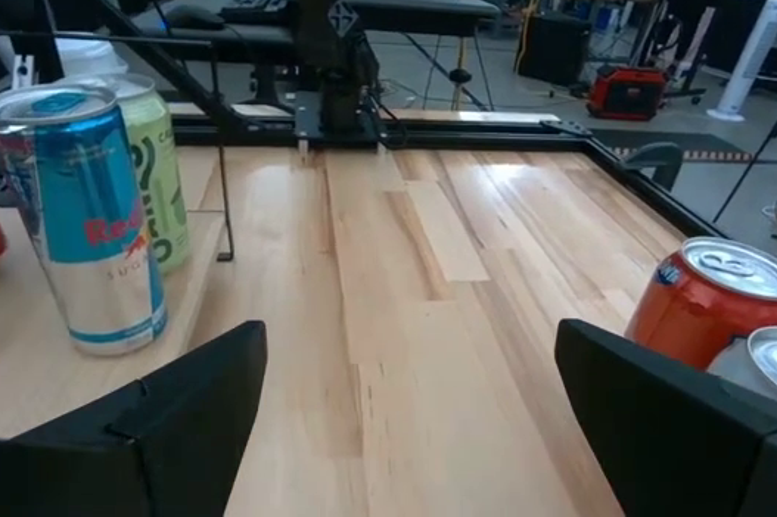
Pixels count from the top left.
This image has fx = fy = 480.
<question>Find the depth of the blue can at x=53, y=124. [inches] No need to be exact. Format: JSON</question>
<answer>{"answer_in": 8}</answer>
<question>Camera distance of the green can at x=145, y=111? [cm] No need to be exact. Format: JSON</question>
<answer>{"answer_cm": 27}</answer>
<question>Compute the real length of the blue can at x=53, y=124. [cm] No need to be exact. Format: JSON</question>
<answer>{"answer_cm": 14}</answer>
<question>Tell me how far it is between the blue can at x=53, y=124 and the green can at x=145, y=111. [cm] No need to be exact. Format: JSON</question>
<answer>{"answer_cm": 8}</answer>
